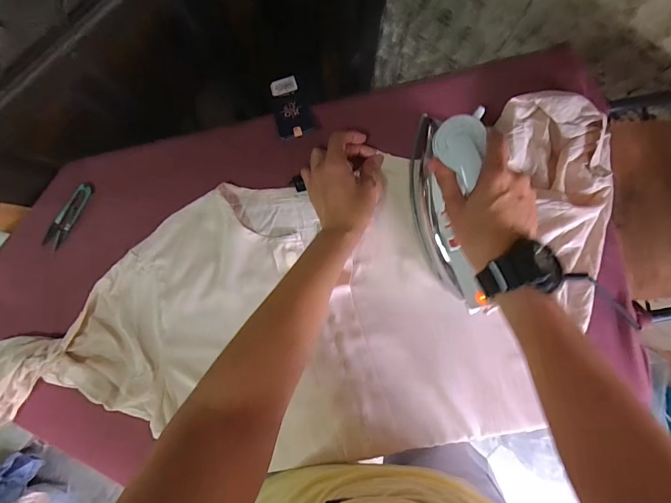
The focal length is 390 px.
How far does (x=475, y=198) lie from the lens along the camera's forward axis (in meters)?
0.347

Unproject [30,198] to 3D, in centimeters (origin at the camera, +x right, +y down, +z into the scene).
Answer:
(-41.1, -7.1, 52.0)

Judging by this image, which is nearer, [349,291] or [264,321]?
[264,321]

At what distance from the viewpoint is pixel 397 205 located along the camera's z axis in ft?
1.623

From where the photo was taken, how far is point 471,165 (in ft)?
1.215

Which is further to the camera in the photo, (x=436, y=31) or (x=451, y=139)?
(x=436, y=31)

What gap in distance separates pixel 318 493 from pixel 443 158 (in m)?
0.384

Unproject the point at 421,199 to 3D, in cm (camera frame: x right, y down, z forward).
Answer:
(10.3, -6.2, 46.0)

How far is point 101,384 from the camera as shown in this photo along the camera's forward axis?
0.504m

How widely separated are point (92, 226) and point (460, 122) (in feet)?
1.595

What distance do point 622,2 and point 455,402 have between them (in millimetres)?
539

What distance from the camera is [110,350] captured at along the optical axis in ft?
1.673

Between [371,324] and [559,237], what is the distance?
0.251 m

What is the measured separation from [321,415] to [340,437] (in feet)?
0.122

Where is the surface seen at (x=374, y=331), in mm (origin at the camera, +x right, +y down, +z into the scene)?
(50, 103, 494)

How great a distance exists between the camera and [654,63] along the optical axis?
52.9 cm

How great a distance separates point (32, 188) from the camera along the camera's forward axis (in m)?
0.520

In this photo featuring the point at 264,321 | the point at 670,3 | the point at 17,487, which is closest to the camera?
the point at 264,321

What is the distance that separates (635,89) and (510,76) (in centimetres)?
21.1

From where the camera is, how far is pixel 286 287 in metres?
0.379

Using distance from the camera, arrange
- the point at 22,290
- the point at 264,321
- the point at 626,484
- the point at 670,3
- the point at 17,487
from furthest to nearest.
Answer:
the point at 17,487 > the point at 22,290 > the point at 670,3 > the point at 264,321 > the point at 626,484

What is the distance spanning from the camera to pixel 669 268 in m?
0.497

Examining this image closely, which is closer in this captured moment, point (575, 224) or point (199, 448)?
point (199, 448)
